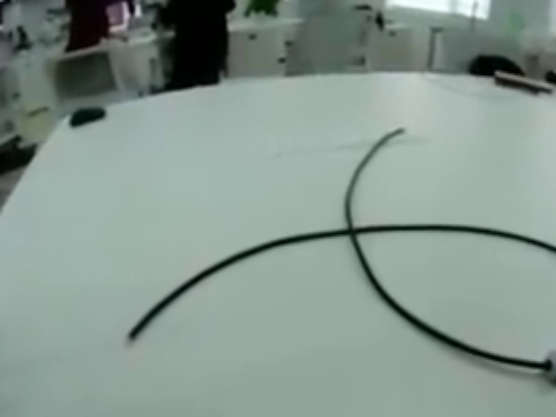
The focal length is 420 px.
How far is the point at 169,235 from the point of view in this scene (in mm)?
467

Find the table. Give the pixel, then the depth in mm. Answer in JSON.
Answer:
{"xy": [296, 414], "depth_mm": 255}

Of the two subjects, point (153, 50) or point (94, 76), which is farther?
point (153, 50)

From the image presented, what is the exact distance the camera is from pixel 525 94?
1.16 metres

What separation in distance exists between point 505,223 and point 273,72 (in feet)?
9.85

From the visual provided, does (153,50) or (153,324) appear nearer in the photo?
(153,324)

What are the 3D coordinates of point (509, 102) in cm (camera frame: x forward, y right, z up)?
(102.3, 62.3, 32.7)

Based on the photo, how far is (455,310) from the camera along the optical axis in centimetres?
33.1

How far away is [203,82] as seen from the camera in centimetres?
295.3

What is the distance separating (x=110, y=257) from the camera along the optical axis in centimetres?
43.8

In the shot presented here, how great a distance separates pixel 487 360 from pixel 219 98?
2.932 ft

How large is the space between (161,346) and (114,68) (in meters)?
2.16

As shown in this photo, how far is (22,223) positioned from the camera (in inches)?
21.22

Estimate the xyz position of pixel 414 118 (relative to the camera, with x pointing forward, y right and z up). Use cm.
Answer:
(82.6, 27.3, 19.5)

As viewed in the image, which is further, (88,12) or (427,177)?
(88,12)

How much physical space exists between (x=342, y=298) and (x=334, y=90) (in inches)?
30.86

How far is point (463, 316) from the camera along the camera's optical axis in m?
0.32

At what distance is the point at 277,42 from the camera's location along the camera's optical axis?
315.4 cm
